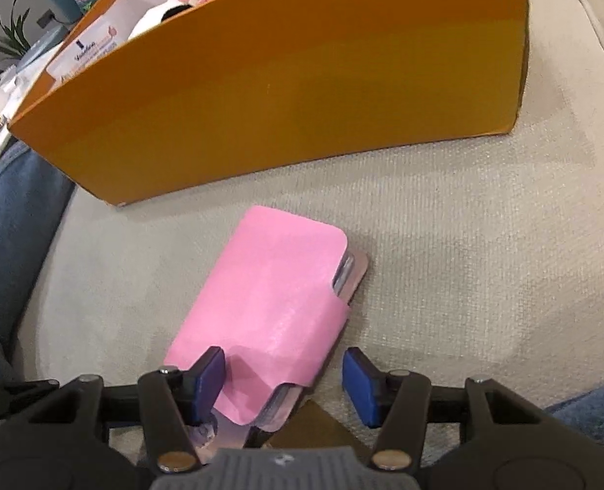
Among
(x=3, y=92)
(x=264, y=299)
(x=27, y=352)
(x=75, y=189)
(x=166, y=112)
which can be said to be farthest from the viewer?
(x=3, y=92)

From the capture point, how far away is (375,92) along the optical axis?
0.171m

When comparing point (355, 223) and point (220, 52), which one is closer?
point (220, 52)

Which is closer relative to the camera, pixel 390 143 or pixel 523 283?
pixel 523 283

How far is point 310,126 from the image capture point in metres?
0.198

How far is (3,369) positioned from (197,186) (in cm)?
24.1

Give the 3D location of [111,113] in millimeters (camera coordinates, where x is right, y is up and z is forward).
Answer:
(-108, 78, 181)

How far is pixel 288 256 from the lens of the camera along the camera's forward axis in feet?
0.503

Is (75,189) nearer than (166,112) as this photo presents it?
No

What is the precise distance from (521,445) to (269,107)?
7.18 inches

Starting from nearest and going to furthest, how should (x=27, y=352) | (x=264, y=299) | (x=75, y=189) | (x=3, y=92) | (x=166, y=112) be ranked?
(x=264, y=299)
(x=166, y=112)
(x=27, y=352)
(x=75, y=189)
(x=3, y=92)

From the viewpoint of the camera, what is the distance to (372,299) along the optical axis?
0.178 meters

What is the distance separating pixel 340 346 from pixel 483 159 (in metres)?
0.133

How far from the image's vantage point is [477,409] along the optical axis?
0.070m

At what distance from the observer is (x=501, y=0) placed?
10.8 centimetres

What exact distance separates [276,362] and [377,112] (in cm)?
13.5

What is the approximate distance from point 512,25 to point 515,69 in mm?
28

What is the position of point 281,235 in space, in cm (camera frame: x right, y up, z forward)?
(-0.9, 0.4, 16.1)

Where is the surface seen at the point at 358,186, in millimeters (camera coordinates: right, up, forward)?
(33, 34, 207)

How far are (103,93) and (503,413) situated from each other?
22.0cm

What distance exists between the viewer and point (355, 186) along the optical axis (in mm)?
208

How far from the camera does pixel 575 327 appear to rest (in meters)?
0.137

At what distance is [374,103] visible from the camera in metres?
0.179
